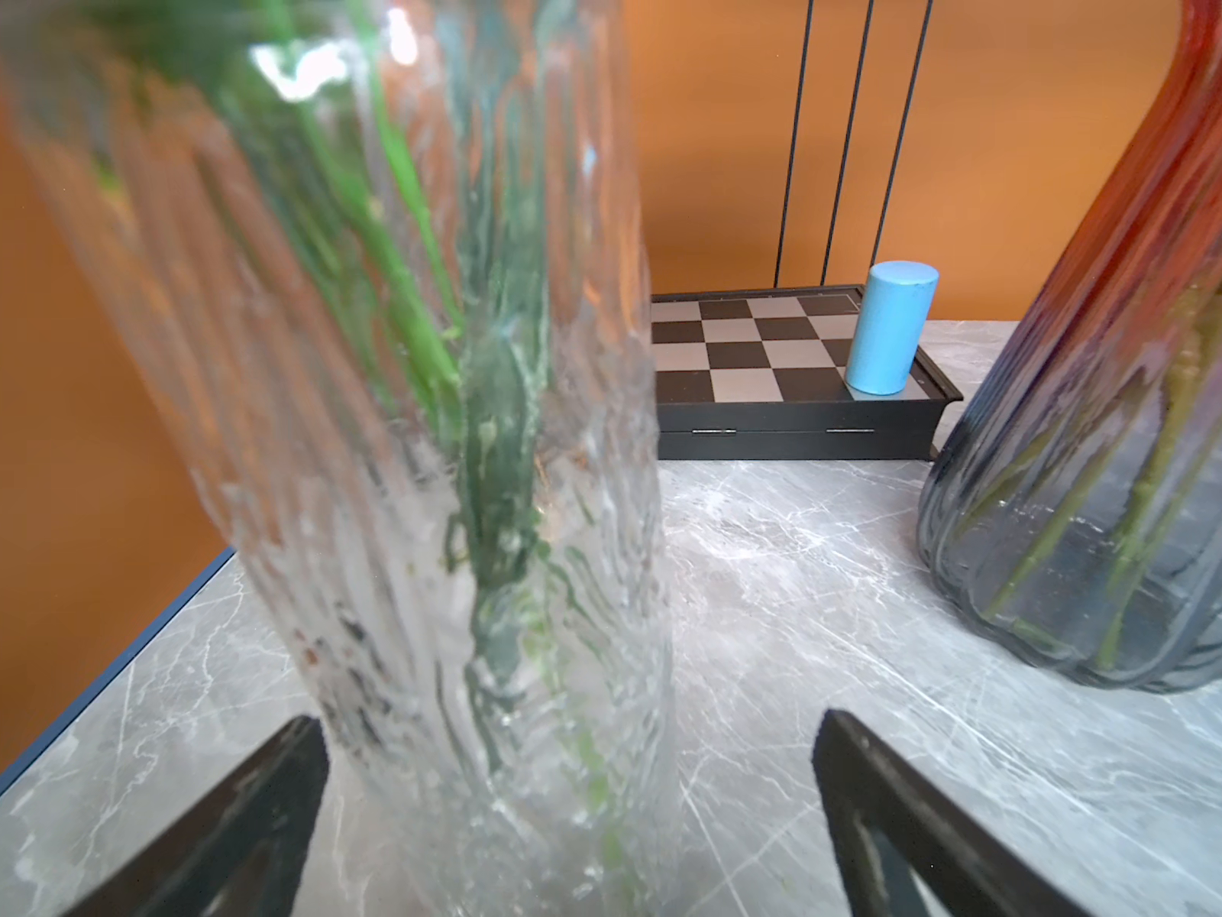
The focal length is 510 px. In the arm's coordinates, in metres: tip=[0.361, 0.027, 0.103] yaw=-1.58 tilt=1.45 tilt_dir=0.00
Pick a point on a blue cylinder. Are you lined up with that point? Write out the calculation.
Blue cylinder: pixel (902, 281)
Spot straight below the gripper: below the picture
Offset right in the picture ~ 0.156 m
Offset up in the picture ~ 0.190 m
Picture right, in the arm's axes = (cos(yaw), sin(yaw)) = (cos(-1.58), sin(-1.58)) = (-0.009, -1.000)
Picture up, in the arm's axes = (-sin(yaw), cos(yaw)) = (1.000, -0.009)
Move = offset right * picture right + offset up * picture up = 0.156 * (-0.009, -1.000) + 0.190 * (1.000, -0.009) = (0.189, -0.158) m
Goal = tip + move = (0.361, 0.027) + (0.189, -0.158) = (0.550, -0.131) m
Distance to move = sqrt(0.189**2 + (-0.158)**2) = 0.246 m
Lined up (within 0.02 m)? 0.246 >= 0.02, so no
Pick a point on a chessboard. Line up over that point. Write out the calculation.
Chessboard: pixel (754, 396)
Spot straight below the gripper: below the picture
Offset right in the picture ~ 0.097 m
Offset up in the picture ~ 0.200 m
Picture right, in the arm's axes = (cos(yaw), sin(yaw)) = (cos(-1.58), sin(-1.58)) = (-0.009, -1.000)
Picture up, in the arm's axes = (-sin(yaw), cos(yaw)) = (1.000, -0.009)
Move = offset right * picture right + offset up * picture up = 0.097 * (-0.009, -1.000) + 0.200 * (1.000, -0.009) = (0.199, -0.099) m
Goal = tip + move = (0.361, 0.027) + (0.199, -0.099) = (0.560, -0.072) m
Distance to move = sqrt(0.199**2 + (-0.099)**2) = 0.222 m
Already lined up (within 0.02 m)? 0.222 >= 0.02, so no
